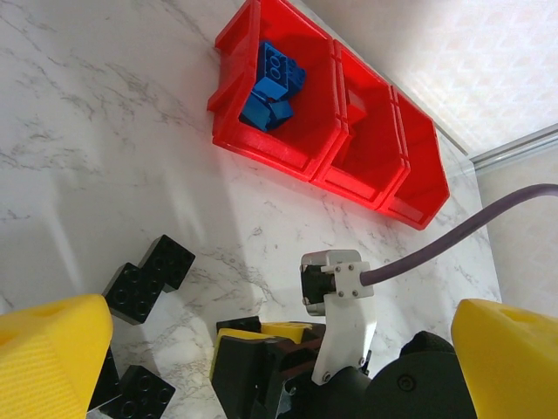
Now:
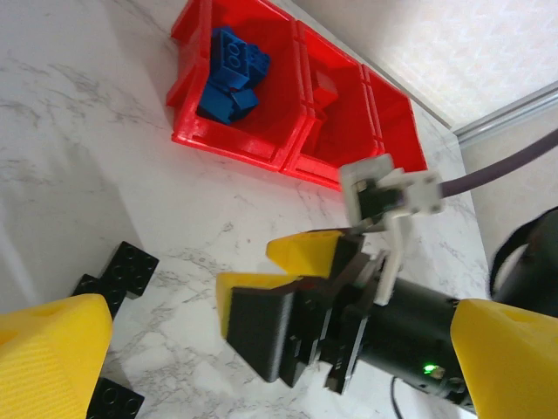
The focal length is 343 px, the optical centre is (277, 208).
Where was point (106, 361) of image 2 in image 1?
[139, 351]
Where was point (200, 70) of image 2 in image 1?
[247, 78]
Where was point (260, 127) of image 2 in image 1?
[292, 137]
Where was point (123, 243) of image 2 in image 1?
[163, 236]
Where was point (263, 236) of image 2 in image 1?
[290, 243]
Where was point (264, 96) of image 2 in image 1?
[298, 108]
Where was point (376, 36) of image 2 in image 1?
[401, 60]
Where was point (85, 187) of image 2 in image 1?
[130, 180]
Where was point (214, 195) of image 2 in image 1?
[247, 199]
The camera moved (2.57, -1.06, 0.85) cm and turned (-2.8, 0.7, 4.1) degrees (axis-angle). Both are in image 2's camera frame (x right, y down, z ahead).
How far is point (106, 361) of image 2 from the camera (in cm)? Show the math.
Match in image 1: (139, 351)
Lens distortion: small
With the camera's turn undone = (139, 351) rotated by (2.8, -0.7, -4.1) degrees = (147, 342)
Disparity in x = 147 - 106 = 41 px
Pixels from centre = 147 - 277 = -130 px
Depth = (focal length * move right - pixels from centre * move ahead) / disparity = (343 * 2.57 - (-130) * 0.85) / 41 = (881.51 - (-110.5)) / 41 = 992.01 / 41 = 24.2 cm
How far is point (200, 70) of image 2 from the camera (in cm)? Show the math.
Match in image 1: (247, 78)
Lens distortion: small
With the camera's turn undone = (247, 78) rotated by (2.8, -0.7, -4.1) degrees = (232, 61)
Disparity in x = 232 - 200 = 32 px
Pixels from centre = 232 - 277 = -45 px
Depth = (focal length * move right - pixels from centre * move ahead) / disparity = (343 * 2.57 - (-45) * 0.85) / 32 = (881.51 - (-38.25)) / 32 = 919.76 / 32 = 28.7 cm
